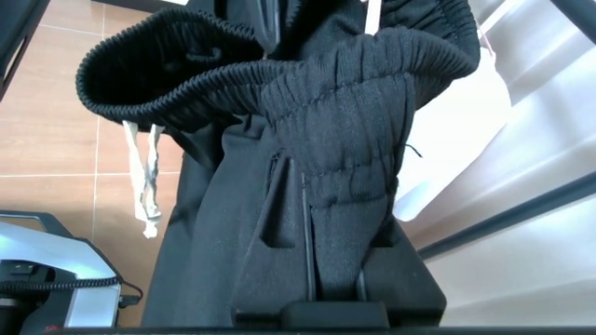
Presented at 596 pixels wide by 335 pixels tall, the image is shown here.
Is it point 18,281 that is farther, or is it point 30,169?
point 30,169

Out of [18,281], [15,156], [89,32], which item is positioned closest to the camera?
[18,281]

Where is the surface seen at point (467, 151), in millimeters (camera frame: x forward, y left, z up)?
(579, -334, 32)

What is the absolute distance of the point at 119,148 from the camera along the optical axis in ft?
3.87

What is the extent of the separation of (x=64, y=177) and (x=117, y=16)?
3.135ft

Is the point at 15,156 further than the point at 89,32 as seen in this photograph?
No

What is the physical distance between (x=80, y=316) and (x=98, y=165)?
600 mm

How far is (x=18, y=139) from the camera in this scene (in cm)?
102.8

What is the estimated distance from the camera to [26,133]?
3.446ft

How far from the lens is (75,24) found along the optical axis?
137.8cm

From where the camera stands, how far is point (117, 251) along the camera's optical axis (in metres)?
1.01

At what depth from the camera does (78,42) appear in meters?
1.34

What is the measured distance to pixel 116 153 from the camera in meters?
1.16

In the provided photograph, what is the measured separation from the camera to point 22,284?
2.255 feet

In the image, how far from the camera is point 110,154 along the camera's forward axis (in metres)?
1.15

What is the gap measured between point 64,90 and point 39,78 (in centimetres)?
9.7

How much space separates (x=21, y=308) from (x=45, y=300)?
0.133 feet

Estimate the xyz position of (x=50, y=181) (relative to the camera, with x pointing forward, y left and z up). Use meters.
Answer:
(1.012, 0.840, -0.049)

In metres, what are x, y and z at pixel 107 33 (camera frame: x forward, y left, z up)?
(1.433, 0.912, 0.654)

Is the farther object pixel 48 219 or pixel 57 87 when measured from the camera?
pixel 57 87

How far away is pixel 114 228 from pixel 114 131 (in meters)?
0.41

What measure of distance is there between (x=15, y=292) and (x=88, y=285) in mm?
144

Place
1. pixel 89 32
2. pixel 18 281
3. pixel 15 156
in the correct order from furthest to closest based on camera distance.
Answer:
pixel 89 32
pixel 15 156
pixel 18 281
